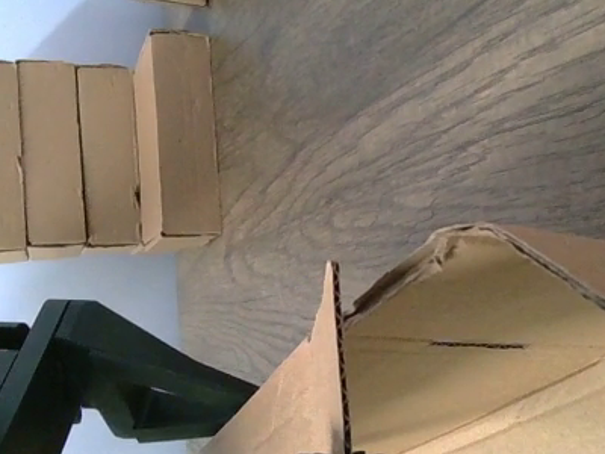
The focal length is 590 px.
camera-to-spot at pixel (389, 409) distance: 0.18 metres
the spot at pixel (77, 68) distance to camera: 0.60 metres
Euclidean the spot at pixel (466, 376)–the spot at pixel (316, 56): 0.23 metres
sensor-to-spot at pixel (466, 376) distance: 0.16 metres
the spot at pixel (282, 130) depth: 0.40 metres
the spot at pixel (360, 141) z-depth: 0.30 metres
